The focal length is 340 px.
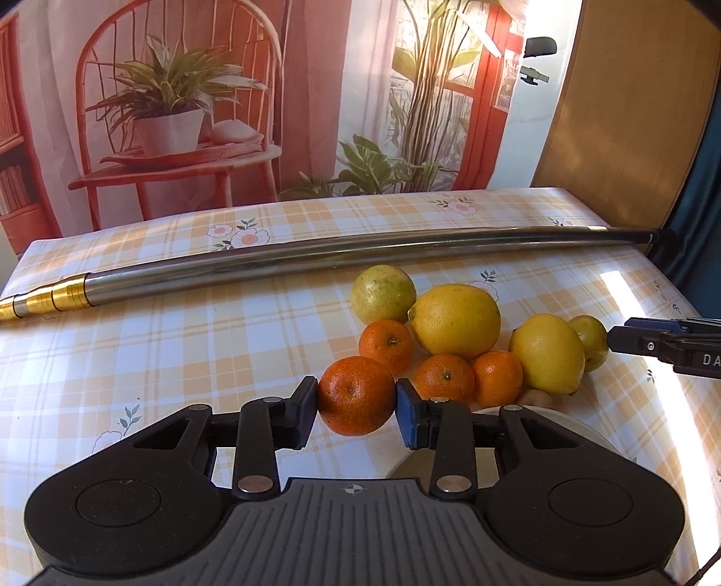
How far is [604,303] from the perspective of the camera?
0.304m

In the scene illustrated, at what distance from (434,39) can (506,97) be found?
8.77 inches

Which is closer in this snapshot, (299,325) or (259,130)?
(299,325)

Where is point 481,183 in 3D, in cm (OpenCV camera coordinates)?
(30.9, -29.5, 74.1)

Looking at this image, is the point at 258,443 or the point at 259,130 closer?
the point at 258,443

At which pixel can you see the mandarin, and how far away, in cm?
(356,396), 13.6 cm

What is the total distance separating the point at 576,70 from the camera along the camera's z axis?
1.353 feet

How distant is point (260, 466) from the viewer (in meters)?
0.067

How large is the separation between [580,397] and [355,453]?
184 mm

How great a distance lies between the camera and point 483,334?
207 mm

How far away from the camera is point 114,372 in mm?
195

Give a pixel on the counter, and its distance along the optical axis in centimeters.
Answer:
(180,343), 22.2 centimeters

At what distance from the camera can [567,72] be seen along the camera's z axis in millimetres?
428

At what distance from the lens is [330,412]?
137 millimetres

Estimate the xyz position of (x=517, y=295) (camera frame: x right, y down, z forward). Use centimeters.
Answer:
(15.6, -0.9, 29.8)

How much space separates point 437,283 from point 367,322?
0.094 meters

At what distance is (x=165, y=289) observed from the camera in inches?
9.78

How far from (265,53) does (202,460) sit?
24.43 inches

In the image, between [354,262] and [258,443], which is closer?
[258,443]
